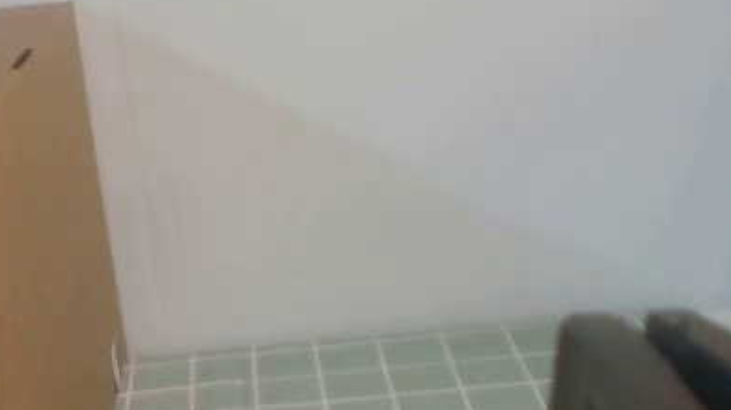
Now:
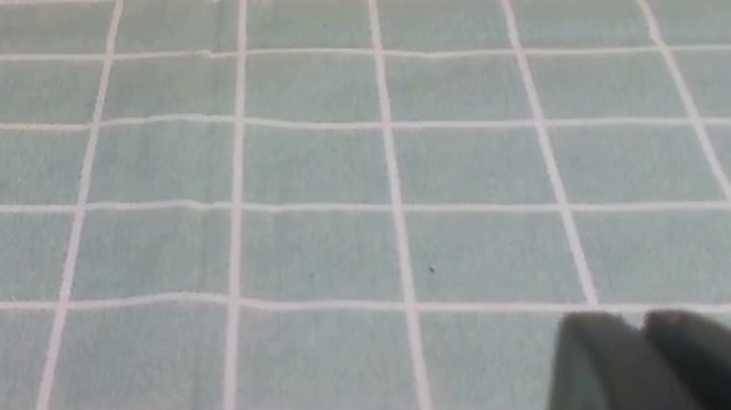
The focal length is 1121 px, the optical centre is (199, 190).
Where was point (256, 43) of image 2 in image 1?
out of view
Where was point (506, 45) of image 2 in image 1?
out of view
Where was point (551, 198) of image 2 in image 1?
out of view
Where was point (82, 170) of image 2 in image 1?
out of view
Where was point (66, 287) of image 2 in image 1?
out of view
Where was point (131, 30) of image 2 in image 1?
out of view
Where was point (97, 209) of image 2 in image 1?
out of view
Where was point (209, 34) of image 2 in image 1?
out of view
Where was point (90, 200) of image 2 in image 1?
out of view
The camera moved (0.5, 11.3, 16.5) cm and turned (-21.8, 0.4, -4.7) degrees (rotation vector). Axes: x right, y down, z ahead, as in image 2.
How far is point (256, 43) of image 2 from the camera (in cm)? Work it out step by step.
Same point in image 1: out of view, so can't triangulate
Estimated depth ≈ 40.5 cm
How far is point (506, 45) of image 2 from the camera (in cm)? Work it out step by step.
Same point in image 1: out of view, so can't triangulate
Estimated depth ≈ 39.6 cm
